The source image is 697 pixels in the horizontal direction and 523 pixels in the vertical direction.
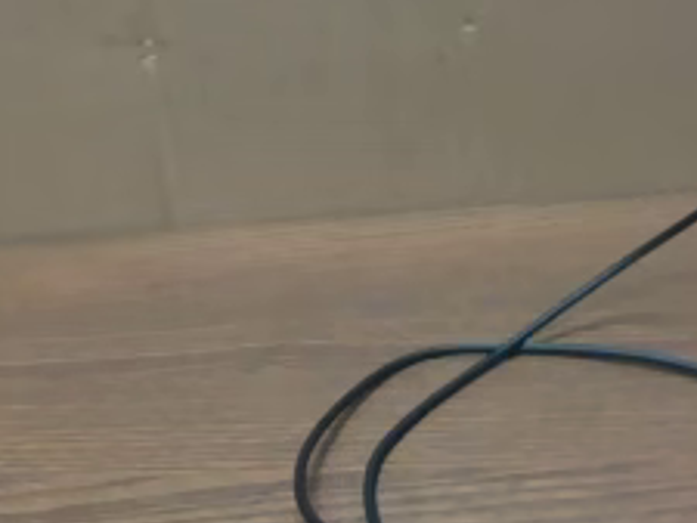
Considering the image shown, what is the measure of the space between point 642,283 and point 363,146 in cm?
18.6

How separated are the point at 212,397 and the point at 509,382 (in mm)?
136

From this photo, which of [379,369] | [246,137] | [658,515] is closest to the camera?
[658,515]

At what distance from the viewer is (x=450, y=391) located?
0.459 metres

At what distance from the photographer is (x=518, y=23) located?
59.0cm

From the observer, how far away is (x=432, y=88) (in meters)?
0.607

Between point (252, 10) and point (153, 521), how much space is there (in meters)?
0.321

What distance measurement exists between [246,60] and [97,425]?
25.3cm

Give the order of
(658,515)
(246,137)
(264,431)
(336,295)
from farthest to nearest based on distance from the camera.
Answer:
(246,137)
(336,295)
(264,431)
(658,515)

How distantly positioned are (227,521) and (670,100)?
372 millimetres

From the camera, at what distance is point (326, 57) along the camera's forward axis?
1.974 feet

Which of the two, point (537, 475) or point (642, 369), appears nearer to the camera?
point (537, 475)

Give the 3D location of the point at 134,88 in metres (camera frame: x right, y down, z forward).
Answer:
(-0.134, -0.108, 0.612)

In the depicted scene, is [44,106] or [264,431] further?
[44,106]

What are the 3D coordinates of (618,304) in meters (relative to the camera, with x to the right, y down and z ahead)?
(0.130, 0.021, 0.512)

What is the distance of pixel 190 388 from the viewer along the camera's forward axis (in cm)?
47.6

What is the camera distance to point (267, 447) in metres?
0.432

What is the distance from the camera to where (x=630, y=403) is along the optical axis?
44.1cm

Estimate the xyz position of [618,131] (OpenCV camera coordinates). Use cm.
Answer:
(15.6, -7.7, 61.5)

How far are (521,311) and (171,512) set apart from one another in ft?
0.688

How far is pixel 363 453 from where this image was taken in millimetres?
423

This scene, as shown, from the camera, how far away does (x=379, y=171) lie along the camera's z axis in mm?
630
